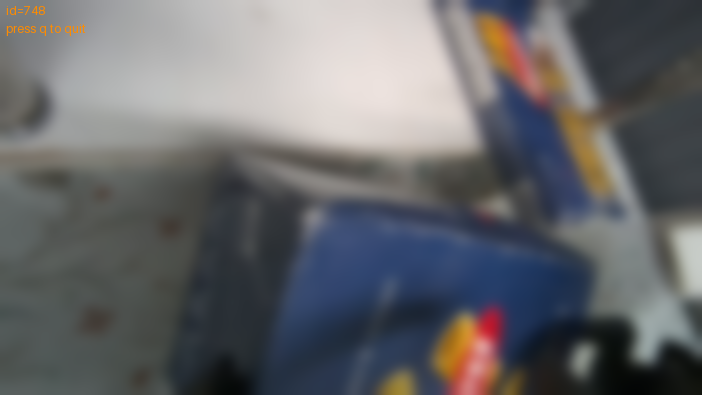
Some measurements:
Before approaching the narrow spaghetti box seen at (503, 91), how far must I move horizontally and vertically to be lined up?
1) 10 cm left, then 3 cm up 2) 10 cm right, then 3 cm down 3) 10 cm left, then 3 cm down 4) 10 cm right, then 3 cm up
4)
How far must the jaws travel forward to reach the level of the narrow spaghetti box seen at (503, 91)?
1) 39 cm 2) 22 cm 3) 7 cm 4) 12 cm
2)
